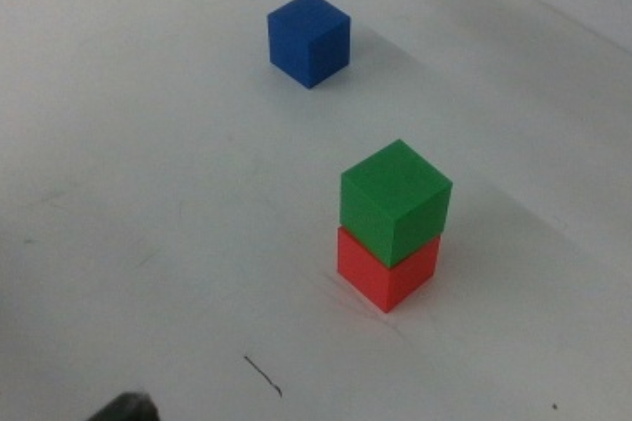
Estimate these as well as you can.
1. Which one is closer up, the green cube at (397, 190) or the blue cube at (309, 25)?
The green cube.
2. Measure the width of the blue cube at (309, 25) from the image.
Approx. 0.078 meters.
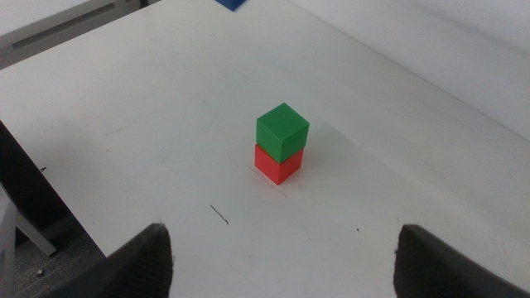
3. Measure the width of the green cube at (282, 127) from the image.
Approx. 0.066 meters.
